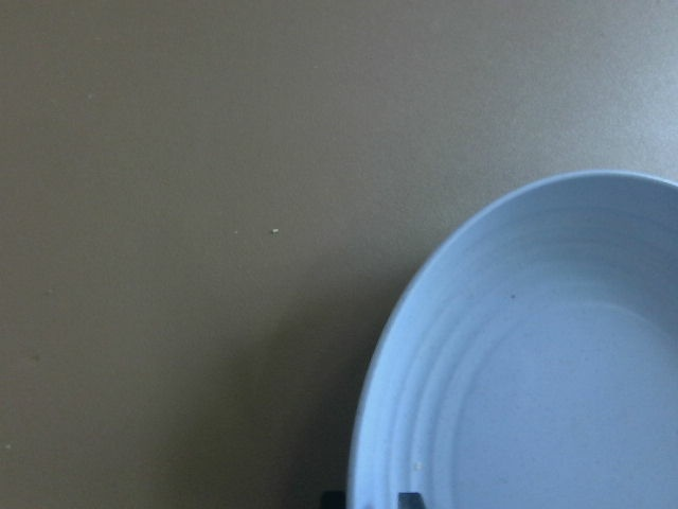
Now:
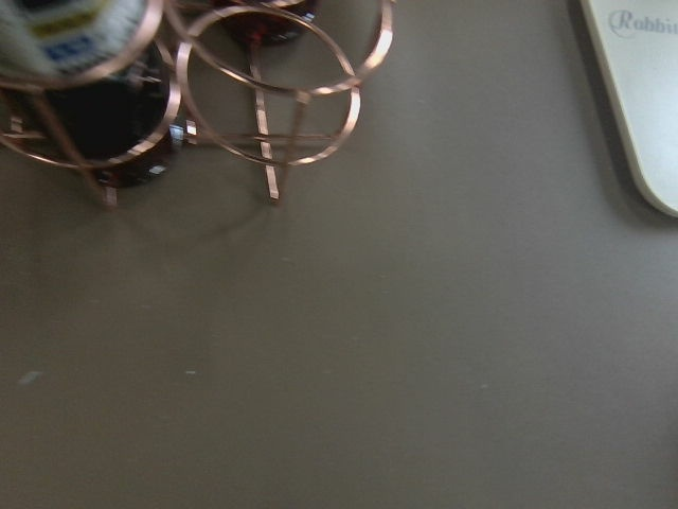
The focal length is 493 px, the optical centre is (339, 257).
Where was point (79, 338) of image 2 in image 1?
out of view
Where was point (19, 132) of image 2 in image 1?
out of view
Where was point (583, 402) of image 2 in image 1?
out of view
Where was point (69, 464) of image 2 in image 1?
out of view
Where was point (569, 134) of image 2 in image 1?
out of view
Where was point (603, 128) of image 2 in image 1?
out of view
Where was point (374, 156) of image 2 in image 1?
out of view
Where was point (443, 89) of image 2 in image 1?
out of view
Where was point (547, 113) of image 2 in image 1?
out of view
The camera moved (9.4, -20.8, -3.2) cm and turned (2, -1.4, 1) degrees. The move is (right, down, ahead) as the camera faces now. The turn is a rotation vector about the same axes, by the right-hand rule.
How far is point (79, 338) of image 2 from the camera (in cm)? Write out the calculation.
In image 1: out of view, so can't triangulate
Depth by eye ≈ 24.8 cm
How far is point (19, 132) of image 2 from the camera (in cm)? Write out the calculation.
In image 1: out of view, so can't triangulate
Depth by eye ≈ 26.4 cm
